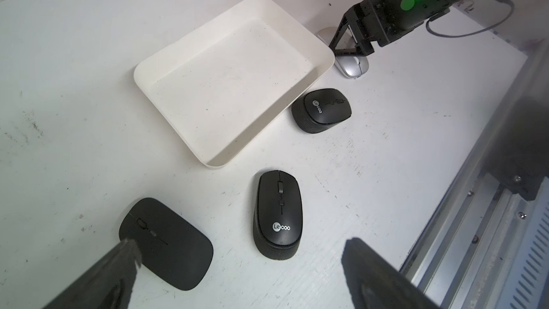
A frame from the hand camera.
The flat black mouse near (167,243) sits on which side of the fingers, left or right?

left

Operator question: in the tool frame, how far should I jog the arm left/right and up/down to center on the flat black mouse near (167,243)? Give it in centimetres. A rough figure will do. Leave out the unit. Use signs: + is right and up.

-9, -13

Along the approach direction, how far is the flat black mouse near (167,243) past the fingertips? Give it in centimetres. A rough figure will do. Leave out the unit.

10

